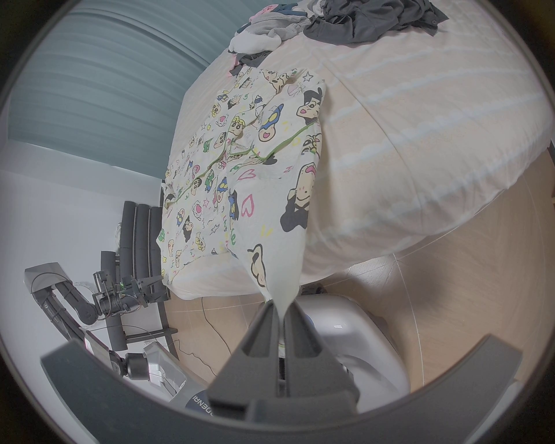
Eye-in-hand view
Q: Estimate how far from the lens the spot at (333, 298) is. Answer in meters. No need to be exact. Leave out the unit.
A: 0.35
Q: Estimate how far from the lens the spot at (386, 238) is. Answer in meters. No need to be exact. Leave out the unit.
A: 0.16
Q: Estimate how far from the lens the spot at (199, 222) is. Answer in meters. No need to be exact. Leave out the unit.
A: 0.31
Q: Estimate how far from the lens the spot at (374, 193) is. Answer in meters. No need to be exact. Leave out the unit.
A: 0.15
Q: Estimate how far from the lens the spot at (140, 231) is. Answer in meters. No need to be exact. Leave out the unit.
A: 1.39
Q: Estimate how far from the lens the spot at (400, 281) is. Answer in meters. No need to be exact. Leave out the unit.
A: 0.41
